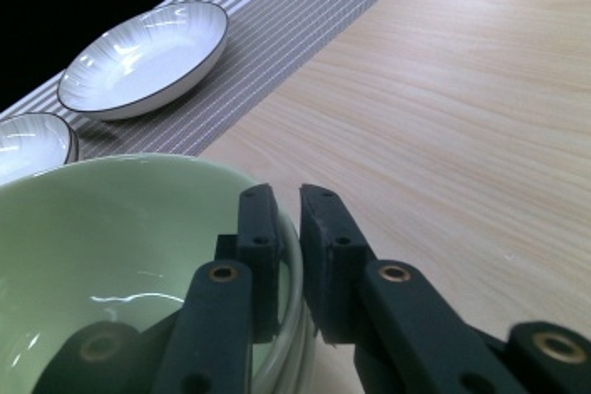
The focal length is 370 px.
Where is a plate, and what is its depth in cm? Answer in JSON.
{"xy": [154, 54], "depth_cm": 41.1}
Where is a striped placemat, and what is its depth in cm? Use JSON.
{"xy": [285, 24], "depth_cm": 36.7}
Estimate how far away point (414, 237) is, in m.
0.188
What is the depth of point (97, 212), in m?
0.175
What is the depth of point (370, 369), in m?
0.066
